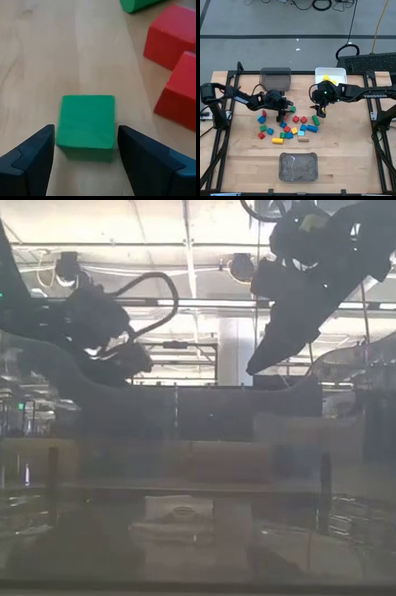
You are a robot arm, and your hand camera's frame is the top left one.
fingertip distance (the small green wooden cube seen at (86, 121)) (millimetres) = 19
